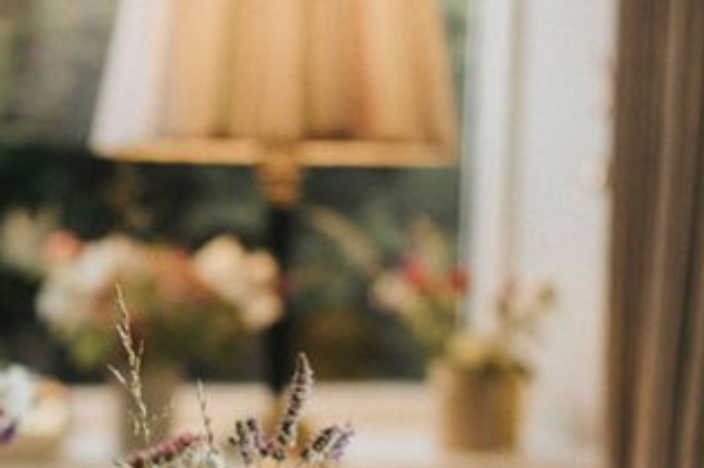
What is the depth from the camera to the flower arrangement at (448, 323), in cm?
615.6
